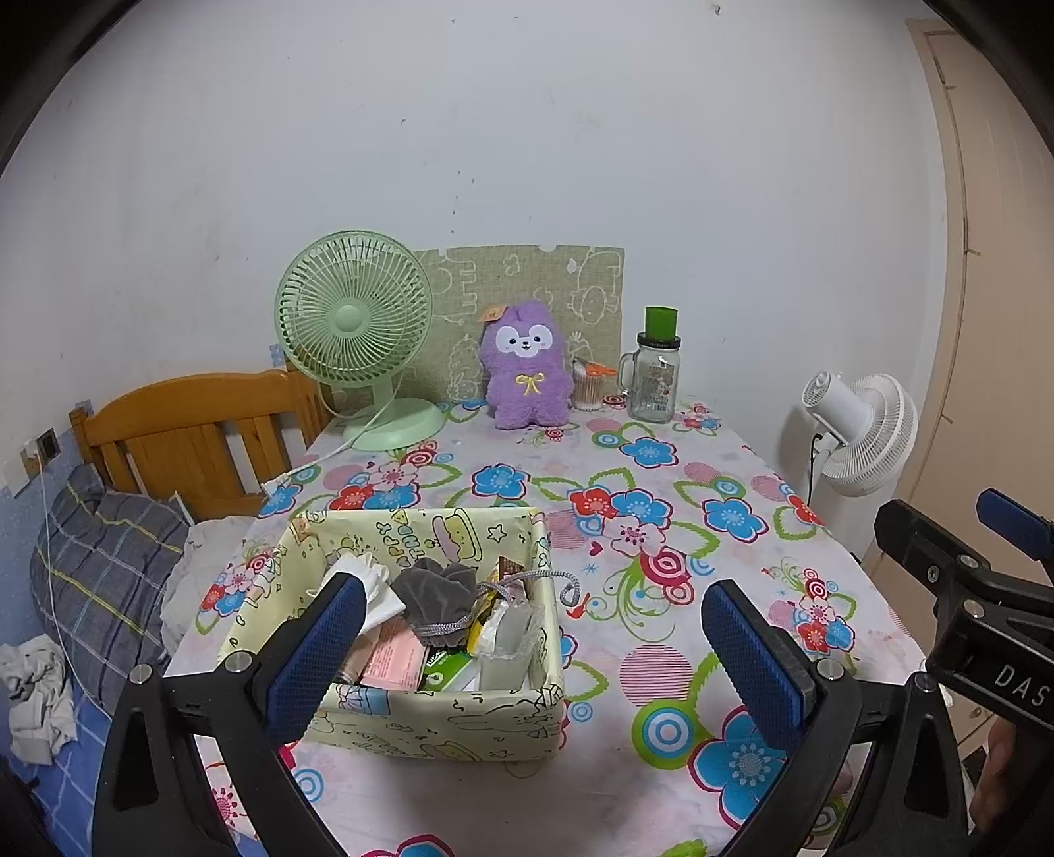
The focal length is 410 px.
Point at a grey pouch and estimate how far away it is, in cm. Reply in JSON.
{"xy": [437, 592], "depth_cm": 23.3}
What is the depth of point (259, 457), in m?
0.729
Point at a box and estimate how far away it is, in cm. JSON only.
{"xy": [462, 728], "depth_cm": 17.3}
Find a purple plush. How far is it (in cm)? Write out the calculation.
Location: (526, 366)
Edge pixels: (486, 369), (565, 360)
Span in pixels = √((565 − 486)² + (369 − 360)²) = 80 px
Physical span ≈ 12.6 cm
Distance from the camera = focal length × physical span / span in pixels = 410 × 12.6 / 80 = 64.6 cm
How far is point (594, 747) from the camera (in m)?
0.215
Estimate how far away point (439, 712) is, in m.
0.161
